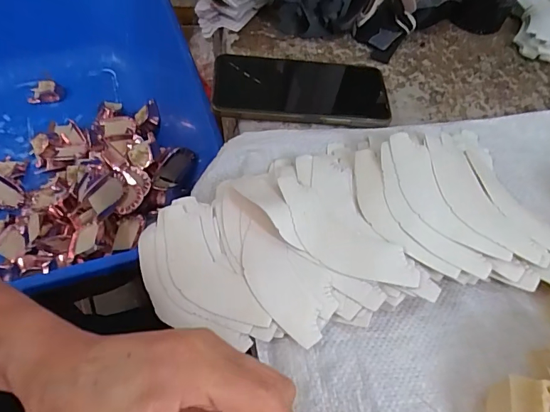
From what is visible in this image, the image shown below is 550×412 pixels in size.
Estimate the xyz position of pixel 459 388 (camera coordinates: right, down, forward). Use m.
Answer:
(0.116, 0.114, 0.260)

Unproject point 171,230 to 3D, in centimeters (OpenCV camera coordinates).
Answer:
(-7.7, 1.8, 31.4)

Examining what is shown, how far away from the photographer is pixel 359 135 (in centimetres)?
37.2

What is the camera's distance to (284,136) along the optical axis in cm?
35.6

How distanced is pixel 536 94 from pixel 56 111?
0.693 meters

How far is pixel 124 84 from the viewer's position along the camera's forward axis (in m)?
0.773

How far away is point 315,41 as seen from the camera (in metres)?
0.452

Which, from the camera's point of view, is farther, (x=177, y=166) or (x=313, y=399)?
(x=177, y=166)

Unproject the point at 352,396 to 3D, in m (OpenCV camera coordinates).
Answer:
(0.047, 0.115, 0.251)

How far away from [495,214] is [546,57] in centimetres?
26.8

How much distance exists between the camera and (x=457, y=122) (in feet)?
1.283

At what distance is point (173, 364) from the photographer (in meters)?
0.165

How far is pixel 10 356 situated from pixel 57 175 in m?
0.457

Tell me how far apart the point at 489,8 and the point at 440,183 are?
0.291m

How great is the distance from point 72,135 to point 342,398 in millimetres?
555

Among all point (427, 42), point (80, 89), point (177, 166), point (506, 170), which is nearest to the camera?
point (506, 170)

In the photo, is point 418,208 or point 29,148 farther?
point 29,148

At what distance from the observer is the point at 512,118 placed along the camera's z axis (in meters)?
0.395

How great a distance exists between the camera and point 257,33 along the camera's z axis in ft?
1.472

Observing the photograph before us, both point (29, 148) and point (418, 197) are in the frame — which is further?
point (29, 148)

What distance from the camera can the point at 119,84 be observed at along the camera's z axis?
30.20 inches

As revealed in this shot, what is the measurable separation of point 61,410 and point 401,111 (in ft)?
1.178

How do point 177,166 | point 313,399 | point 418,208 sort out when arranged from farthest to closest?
point 177,166 > point 418,208 > point 313,399
